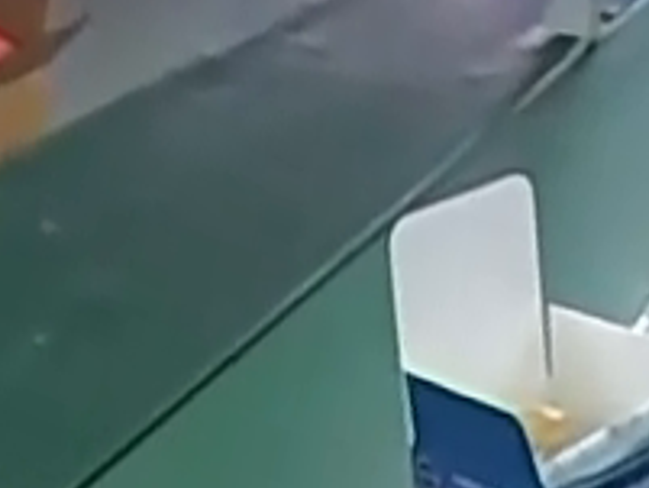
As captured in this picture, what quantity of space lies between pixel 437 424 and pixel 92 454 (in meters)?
0.42

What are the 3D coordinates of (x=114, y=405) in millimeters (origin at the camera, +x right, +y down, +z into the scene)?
(-121, 93, 1096)

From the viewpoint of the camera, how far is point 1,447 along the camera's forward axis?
1106 millimetres

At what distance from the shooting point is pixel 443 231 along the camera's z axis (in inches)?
28.94

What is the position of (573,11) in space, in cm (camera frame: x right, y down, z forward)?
(23.6, -22.0, 175.8)

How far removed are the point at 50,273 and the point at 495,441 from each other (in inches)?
20.89

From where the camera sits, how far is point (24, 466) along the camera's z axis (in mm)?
1115

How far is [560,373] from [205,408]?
0.32 meters

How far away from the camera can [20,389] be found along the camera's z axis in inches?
43.23

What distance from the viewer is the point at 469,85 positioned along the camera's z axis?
1486mm

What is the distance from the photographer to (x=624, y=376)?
78.6 cm

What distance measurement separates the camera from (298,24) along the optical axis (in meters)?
1.56

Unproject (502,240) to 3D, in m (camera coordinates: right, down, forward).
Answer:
(0.071, -0.001, 0.747)

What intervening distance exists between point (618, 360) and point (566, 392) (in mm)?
36

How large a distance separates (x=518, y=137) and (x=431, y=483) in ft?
2.66

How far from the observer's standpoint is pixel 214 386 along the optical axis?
3.482ft

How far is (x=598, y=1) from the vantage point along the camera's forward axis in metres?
1.78

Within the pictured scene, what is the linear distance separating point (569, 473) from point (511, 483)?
2.3cm
